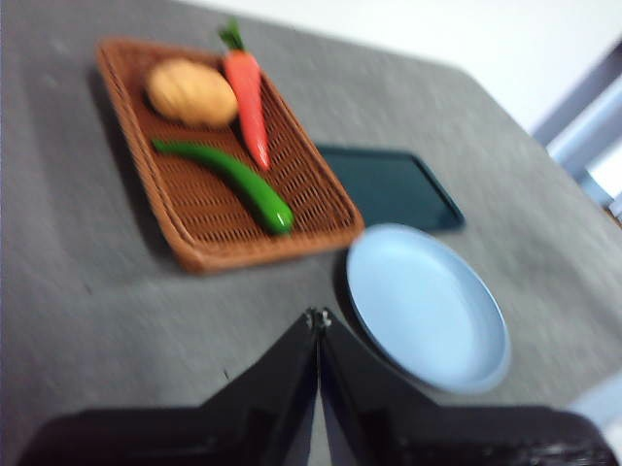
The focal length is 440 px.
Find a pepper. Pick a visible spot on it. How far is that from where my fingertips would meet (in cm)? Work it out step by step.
Where the fingertips would meet: pixel (317, 322), depth ~ 13.3 cm
Pepper: pixel (254, 188), depth ~ 42.3 cm
Ahead = object depth - fingertip depth = 42.3 - 13.3 = 29.0 cm
Right of the fingertips ~ -6.1 cm
Down from the fingertips ~ -7.0 cm
Distance = sqrt(ahead**2 + right**2 + down**2) = sqrt(29.0**2 + (-6.1)**2 + (-7.0)**2) = 30.5 cm
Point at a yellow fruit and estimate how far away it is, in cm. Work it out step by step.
Location: (191, 92)
Edges: (183, 123), (200, 62)
Span in the image = sqrt((200 - 183)**2 + (123 - 62)**2) = 63 px
Actual span ~ 6.8 cm
Depth = focal length * actual span / span in the image = 440 * 6.8 / 63 = 47.5 cm
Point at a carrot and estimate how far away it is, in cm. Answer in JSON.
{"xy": [248, 92], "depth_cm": 49.3}
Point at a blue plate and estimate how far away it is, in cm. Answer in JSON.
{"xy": [428, 311], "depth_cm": 48.6}
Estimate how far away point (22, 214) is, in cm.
34.4
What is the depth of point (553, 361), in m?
0.535
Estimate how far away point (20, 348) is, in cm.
28.5
